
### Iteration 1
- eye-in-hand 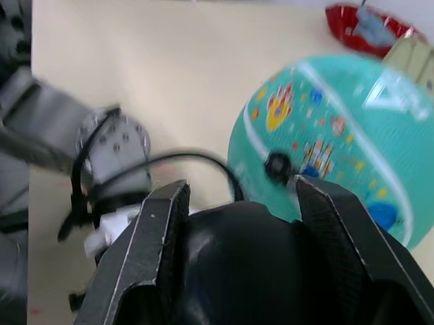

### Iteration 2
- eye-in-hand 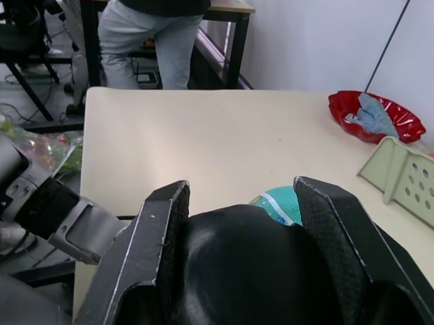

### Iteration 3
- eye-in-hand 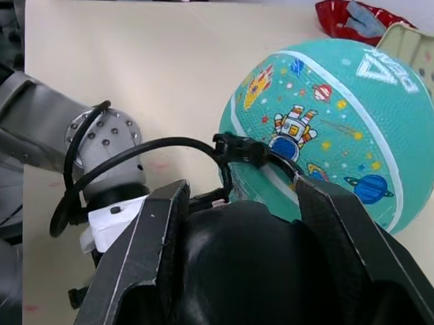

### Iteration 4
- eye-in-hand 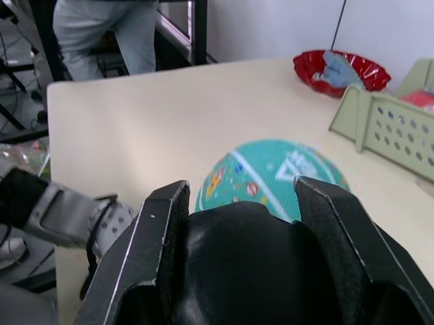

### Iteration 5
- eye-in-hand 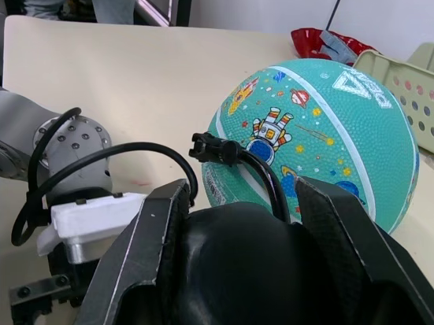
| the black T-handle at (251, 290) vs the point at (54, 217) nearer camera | The black T-handle at (251, 290). |
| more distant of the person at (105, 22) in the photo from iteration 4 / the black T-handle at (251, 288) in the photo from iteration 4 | The person. |
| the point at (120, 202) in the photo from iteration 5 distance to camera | 15.6 centimetres. |
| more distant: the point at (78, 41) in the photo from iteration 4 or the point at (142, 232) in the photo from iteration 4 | The point at (78, 41) in the photo from iteration 4. |
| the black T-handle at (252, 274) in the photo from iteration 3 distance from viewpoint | 7.0 centimetres. |
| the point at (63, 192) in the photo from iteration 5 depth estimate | 19.8 centimetres. |
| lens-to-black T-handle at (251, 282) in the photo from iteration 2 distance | 6.9 centimetres. |
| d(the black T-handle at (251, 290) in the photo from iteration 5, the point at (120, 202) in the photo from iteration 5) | 10.8 centimetres. |
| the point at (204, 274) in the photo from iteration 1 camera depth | 6.5 centimetres. |
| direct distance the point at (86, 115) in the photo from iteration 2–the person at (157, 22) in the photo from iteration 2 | 70.3 centimetres. |
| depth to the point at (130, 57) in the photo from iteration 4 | 136.1 centimetres. |
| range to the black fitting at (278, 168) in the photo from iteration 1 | 19.6 centimetres. |
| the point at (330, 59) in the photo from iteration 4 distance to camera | 81.7 centimetres. |
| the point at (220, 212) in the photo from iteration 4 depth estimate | 8.1 centimetres. |
